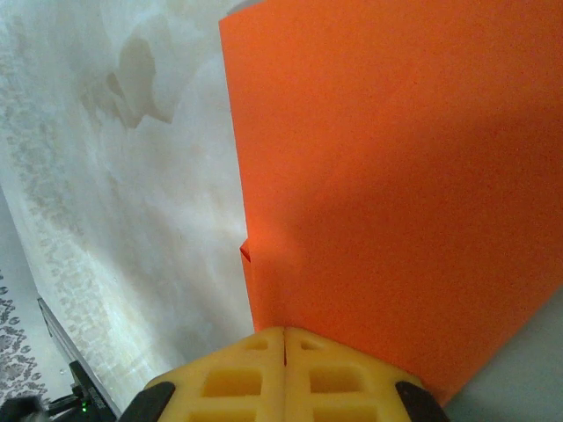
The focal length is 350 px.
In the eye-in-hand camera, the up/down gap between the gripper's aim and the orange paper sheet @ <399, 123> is 6.1 centimeters up.
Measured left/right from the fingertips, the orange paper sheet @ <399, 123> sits 1.9 centimeters to the right.
